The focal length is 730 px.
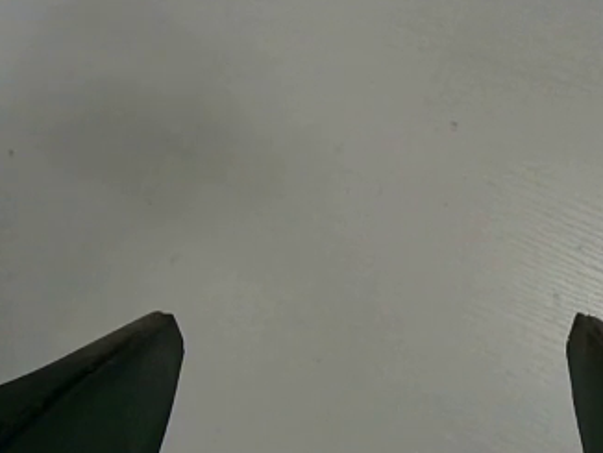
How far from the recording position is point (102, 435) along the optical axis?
0.381ft

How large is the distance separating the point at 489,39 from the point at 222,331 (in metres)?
0.22

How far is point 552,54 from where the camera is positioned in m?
0.37

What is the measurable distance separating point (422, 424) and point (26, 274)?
0.31 metres

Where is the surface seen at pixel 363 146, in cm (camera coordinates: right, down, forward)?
(3.6, -4.5, 41.0)

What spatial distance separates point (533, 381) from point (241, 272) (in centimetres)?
18.1

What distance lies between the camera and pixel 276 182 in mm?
434

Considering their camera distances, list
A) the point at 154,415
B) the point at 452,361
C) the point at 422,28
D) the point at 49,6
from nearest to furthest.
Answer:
1. the point at 154,415
2. the point at 452,361
3. the point at 422,28
4. the point at 49,6

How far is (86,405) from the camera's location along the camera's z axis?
11.0cm

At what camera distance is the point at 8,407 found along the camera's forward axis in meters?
0.10

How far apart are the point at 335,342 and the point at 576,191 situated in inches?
5.62

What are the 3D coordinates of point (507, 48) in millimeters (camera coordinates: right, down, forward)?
(112, -97, 385)

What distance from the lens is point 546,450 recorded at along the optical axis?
0.984ft

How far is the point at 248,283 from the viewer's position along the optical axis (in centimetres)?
41.7

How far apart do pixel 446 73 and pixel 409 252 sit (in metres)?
0.11

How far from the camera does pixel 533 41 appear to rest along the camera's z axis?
0.38 meters

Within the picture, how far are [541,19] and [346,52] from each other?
11.9 cm

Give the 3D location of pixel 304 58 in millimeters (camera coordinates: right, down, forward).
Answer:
(3, -105, 459)

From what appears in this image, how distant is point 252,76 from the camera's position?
476 mm

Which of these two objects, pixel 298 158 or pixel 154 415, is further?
pixel 298 158

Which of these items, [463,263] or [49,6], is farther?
[49,6]

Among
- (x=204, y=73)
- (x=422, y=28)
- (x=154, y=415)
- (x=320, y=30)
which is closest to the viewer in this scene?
(x=154, y=415)

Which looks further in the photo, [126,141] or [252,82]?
[126,141]
